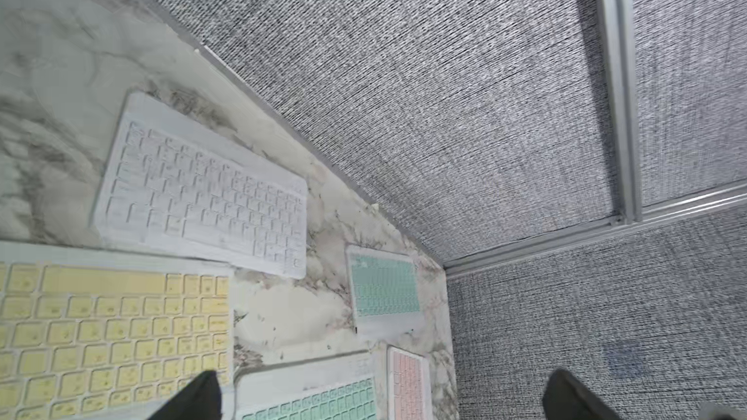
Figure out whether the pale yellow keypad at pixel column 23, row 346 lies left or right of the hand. left
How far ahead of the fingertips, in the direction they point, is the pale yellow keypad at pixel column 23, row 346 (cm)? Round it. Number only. 10
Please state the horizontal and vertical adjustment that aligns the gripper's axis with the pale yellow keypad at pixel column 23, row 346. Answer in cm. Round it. 24 to the left, 10 down
